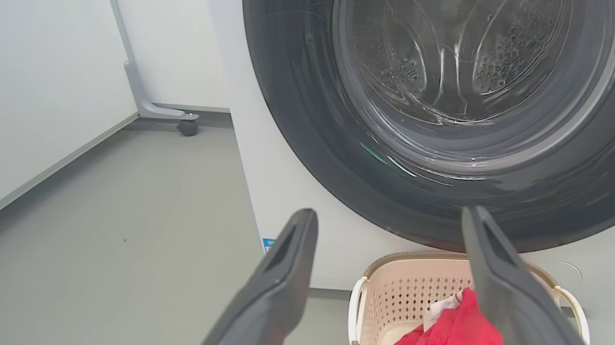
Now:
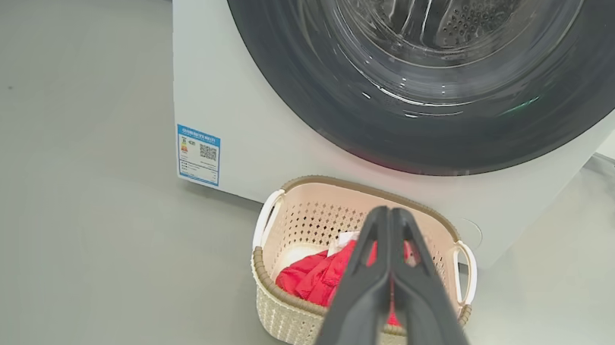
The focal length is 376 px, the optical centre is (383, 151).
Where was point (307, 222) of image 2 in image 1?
[396, 300]
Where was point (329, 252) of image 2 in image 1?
[425, 327]
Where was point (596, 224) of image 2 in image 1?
out of view
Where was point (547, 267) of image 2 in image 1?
out of view
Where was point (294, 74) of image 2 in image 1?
[347, 165]
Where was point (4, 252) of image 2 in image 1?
out of view
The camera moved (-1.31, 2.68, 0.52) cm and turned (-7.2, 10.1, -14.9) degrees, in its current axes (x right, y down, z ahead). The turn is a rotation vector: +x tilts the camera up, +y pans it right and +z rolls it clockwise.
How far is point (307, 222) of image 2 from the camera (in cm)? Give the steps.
In image 1: (396, 300)
Lens distortion: small
Without the rotation = (396, 300) rotated by (7.2, -10.1, 14.9) degrees = (299, 240)
Shift in y = 240 - 222 = 18 px
Pixels from centre = 240 - 151 = 89 px
Depth = (focal length × move down - pixels from centre × move ahead) / shift = (376 × 2.68 - 89 × 0.52) / 18 = (1007.68 - 46.28) / 18 = 961.4 / 18 = 53.4 cm
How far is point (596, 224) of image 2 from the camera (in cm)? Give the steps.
In image 1: out of view, so can't triangulate
Depth ≈ 93.5 cm
